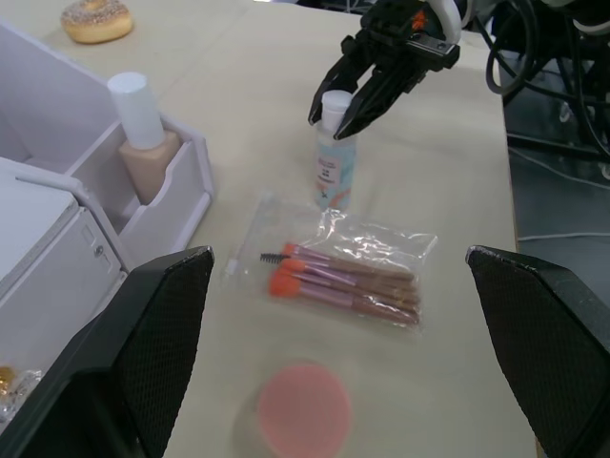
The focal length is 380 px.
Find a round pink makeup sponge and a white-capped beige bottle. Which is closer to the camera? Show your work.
Round pink makeup sponge: at (308, 414), depth: about 21.2 cm
White-capped beige bottle: at (151, 147), depth: about 25.8 cm
Comparison: 21.2 < 25.8
Closer to the camera: round pink makeup sponge
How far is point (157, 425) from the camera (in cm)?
6.7
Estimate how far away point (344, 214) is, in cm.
32.4
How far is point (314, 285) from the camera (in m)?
0.273
